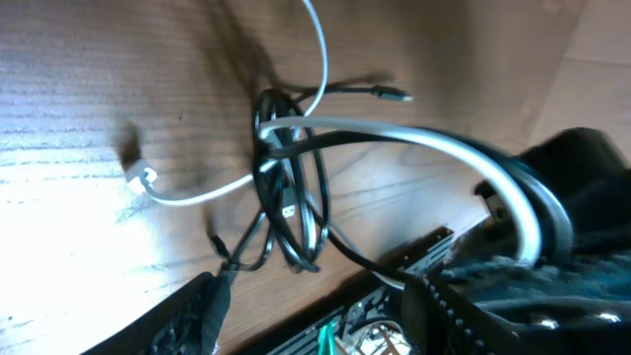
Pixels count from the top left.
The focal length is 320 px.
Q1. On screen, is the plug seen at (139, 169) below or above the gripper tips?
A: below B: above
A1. B

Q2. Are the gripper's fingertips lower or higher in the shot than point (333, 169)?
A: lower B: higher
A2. A

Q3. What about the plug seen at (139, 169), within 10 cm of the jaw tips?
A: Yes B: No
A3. B

